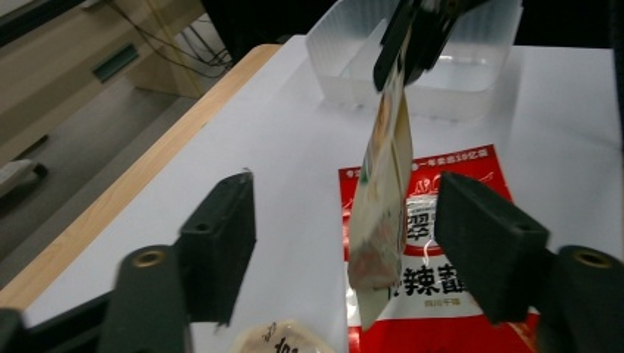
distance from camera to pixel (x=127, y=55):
1.353 meters
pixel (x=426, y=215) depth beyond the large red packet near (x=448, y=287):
0.045 meters
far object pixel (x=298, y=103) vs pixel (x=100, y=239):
pixel (x=298, y=103)
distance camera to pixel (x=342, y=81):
0.417 meters
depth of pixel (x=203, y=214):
0.076 meters
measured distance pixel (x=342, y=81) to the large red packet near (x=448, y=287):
0.276 meters
